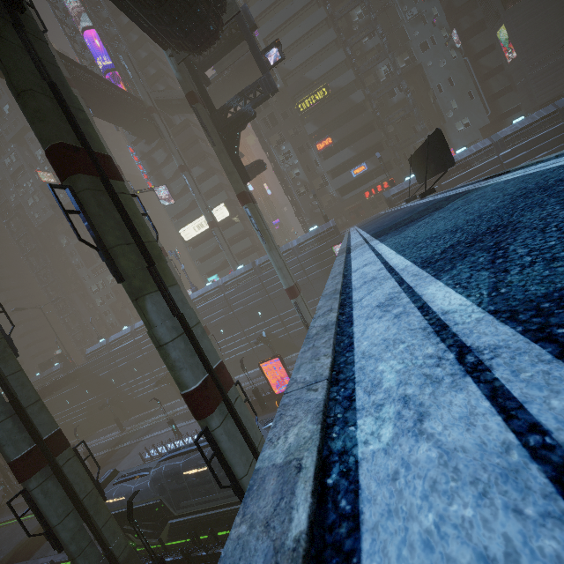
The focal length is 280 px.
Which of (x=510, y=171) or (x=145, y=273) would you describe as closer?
(x=510, y=171)

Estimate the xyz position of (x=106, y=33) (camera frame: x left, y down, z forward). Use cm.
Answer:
(2940, -4163, 4716)

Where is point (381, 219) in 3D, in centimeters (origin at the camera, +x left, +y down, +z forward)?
(-566, -355, 1609)

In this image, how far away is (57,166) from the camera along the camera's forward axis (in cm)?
895

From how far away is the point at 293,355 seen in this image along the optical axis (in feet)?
128

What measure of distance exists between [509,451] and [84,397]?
65230 mm

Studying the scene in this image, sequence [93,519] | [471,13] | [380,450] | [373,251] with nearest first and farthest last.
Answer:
[380,450] < [373,251] < [93,519] < [471,13]

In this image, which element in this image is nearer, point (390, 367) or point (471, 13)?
point (390, 367)

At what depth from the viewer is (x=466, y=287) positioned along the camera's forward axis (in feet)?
5.81

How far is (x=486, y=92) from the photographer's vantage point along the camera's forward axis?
131 ft

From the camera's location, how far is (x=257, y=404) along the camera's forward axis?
30.0 metres

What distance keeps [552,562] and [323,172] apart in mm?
48640

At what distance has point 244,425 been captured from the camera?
36.0ft

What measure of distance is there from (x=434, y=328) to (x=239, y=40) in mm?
31756

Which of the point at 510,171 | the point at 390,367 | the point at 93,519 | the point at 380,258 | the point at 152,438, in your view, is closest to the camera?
the point at 390,367

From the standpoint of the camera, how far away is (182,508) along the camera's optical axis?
58.6ft

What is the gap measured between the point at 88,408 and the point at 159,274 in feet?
183

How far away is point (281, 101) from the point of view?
44938 millimetres

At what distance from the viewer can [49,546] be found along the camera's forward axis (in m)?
26.0

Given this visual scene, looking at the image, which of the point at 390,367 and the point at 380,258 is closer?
the point at 390,367

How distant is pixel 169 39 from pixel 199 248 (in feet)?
117

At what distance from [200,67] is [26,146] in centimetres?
6015

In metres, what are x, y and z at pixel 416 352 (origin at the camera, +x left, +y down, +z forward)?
(-0.65, 0.34, 1.36)
